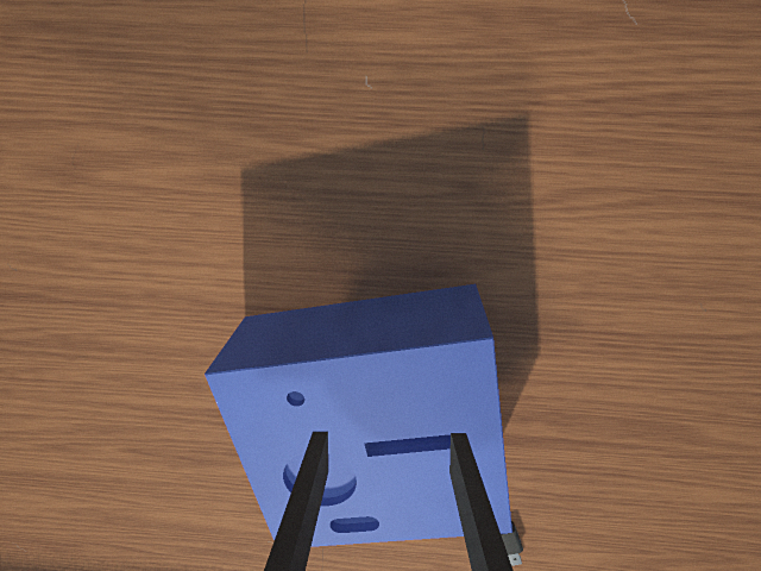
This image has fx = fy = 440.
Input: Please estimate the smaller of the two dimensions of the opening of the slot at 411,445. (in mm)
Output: 8 mm
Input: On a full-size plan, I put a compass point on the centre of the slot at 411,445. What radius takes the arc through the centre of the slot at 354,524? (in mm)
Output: 54 mm
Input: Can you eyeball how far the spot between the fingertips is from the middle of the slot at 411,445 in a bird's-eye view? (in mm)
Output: 41 mm
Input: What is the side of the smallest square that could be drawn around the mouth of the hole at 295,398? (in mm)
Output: 7 mm
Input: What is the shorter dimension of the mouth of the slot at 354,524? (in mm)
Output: 10 mm
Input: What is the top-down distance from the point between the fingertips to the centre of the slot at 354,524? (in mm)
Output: 91 mm
